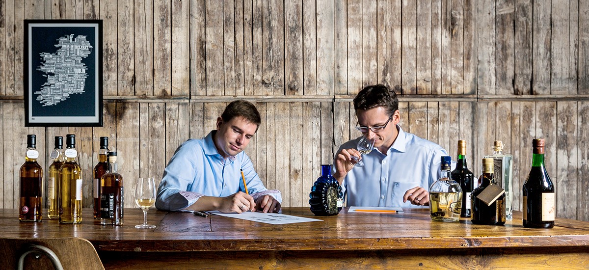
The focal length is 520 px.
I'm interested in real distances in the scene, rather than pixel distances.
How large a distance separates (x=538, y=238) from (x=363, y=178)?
137 centimetres

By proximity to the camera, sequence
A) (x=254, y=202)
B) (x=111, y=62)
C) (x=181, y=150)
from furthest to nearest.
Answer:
(x=111, y=62) > (x=181, y=150) > (x=254, y=202)

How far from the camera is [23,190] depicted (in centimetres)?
197

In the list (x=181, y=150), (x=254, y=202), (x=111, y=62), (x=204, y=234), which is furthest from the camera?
(x=111, y=62)

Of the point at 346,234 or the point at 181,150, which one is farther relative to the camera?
the point at 181,150

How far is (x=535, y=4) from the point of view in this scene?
379cm

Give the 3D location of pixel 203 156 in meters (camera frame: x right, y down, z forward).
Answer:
(-0.49, 0.12, 2.83)

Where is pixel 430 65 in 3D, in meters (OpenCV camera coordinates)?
(0.99, -0.51, 3.79)

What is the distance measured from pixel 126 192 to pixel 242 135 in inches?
55.2

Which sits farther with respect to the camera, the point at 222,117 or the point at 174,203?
the point at 222,117

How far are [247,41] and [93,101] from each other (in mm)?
1174

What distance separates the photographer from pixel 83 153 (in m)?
3.71

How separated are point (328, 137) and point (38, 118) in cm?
207

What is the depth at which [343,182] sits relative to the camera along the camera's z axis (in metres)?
2.95

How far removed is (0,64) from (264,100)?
6.19 ft

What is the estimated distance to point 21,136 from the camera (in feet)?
12.1

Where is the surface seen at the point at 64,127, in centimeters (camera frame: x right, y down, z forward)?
(-165, -5, 371)

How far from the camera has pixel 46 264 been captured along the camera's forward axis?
1.41 metres

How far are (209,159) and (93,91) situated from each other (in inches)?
53.0

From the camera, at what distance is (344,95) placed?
3.75 meters

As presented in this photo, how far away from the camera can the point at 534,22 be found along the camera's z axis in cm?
379

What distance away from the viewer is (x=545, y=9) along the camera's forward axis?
3.79 metres
